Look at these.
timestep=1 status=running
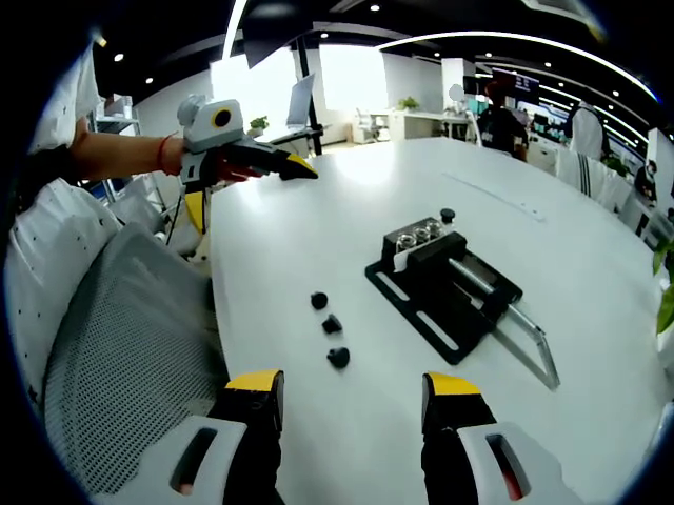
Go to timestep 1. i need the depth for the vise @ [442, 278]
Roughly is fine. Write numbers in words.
twenty-two centimetres
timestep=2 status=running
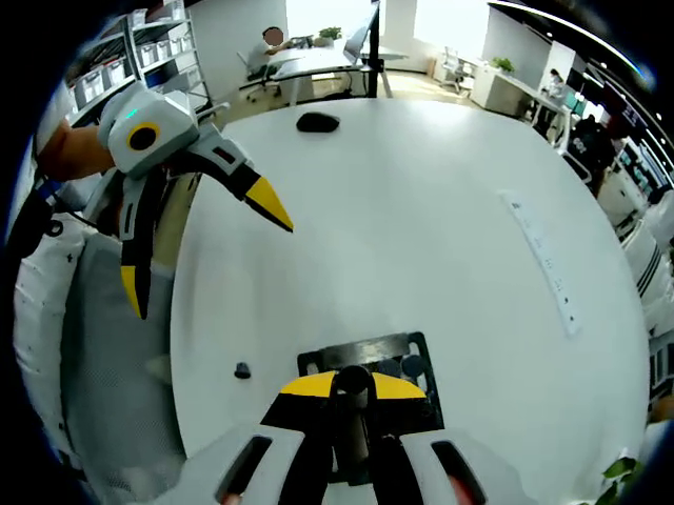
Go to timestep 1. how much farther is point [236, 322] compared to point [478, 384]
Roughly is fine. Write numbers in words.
eight centimetres
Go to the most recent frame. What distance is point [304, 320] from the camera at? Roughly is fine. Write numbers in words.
twenty-four centimetres
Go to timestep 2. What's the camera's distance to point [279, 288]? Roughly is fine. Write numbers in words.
twenty-six centimetres
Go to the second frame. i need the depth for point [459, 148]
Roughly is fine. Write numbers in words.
forty centimetres
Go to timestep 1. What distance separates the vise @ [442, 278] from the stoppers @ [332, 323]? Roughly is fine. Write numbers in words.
twelve centimetres
